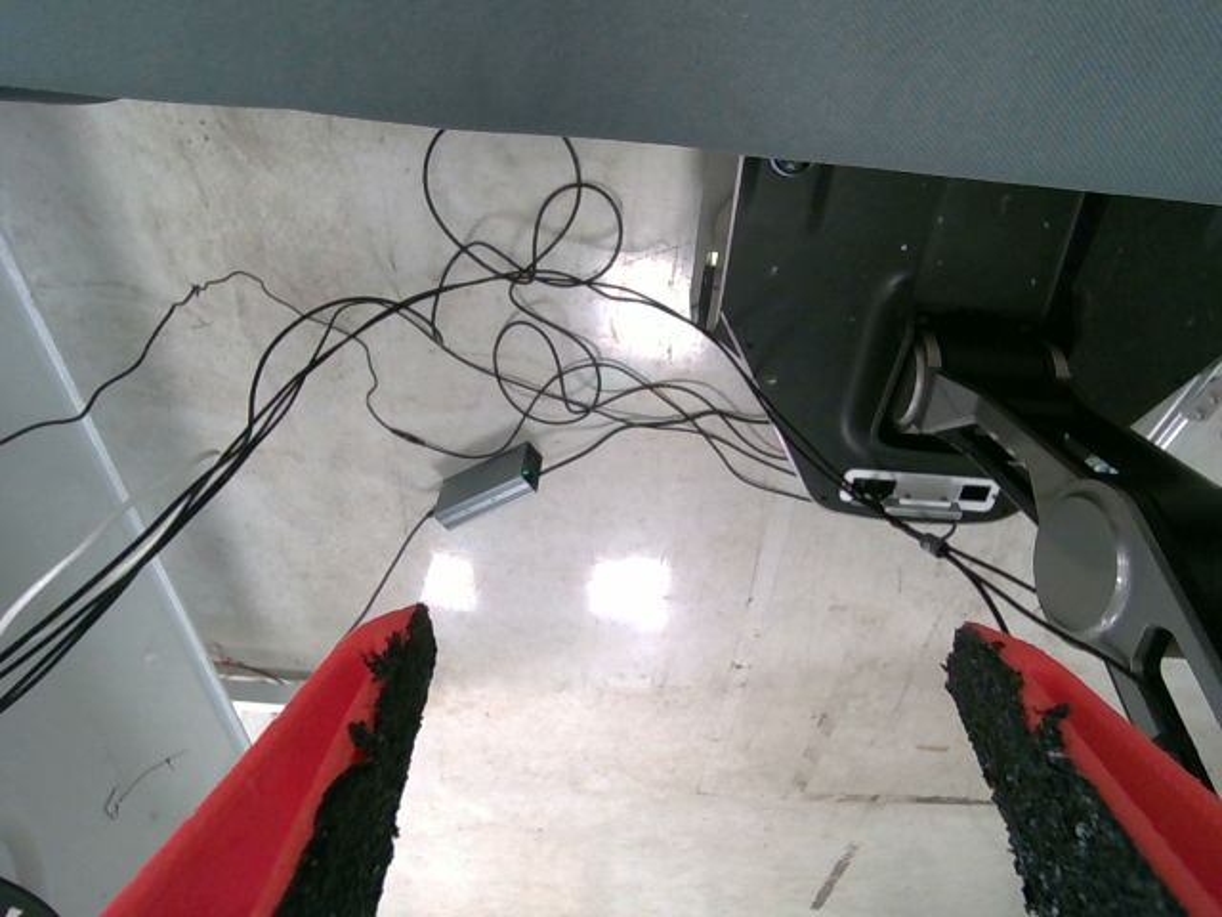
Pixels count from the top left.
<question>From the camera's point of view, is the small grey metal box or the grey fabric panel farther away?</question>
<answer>The small grey metal box.</answer>
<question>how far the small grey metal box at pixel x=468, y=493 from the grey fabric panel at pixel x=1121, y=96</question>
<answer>1.25m.</answer>
